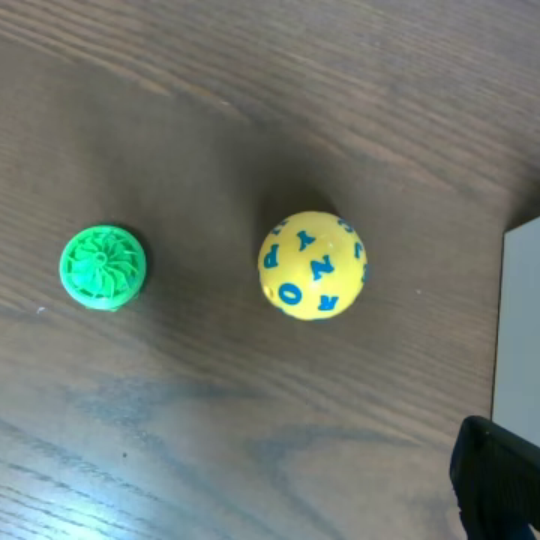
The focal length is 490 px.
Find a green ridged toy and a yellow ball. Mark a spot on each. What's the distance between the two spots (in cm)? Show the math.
Green ridged toy: pixel (105, 257), depth ≈ 29.4 cm
Yellow ball: pixel (311, 264), depth ≈ 26.7 cm
Offset across the image ≈ 11.8 cm
Depth offset = 29.4 - 26.7 = 2.7 cm
Distance = √(offset across the image² + depth offset²) = √(11.8² + 2.7²) = 12.1 cm
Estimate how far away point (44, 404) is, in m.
0.297
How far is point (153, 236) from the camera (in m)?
0.329
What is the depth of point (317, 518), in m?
0.296
